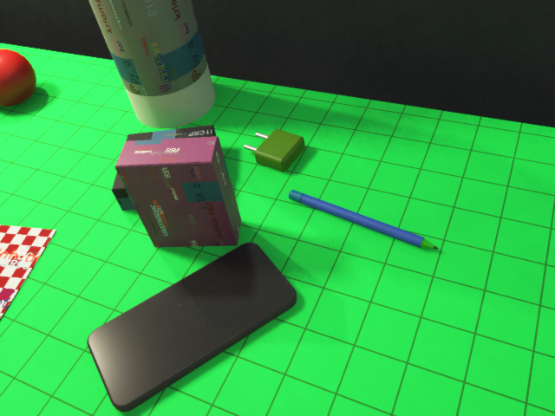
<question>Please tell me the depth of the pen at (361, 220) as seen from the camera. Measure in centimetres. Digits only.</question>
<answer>40</answer>
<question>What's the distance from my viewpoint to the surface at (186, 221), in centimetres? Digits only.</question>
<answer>39</answer>
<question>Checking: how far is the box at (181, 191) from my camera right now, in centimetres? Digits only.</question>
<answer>37</answer>
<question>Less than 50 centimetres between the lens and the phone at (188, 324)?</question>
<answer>Yes.</answer>
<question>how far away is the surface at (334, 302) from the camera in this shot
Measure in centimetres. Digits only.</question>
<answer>37</answer>
